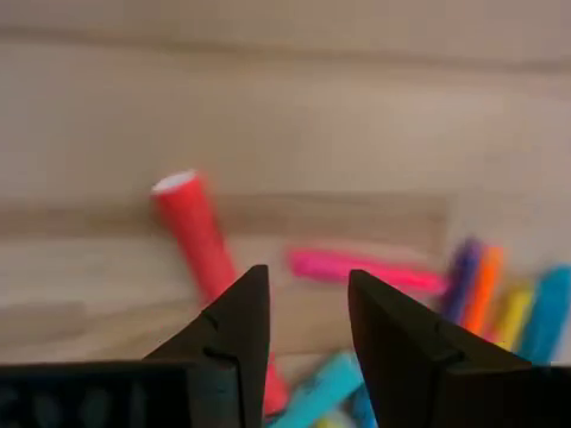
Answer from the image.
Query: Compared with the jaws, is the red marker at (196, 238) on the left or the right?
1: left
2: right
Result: 1
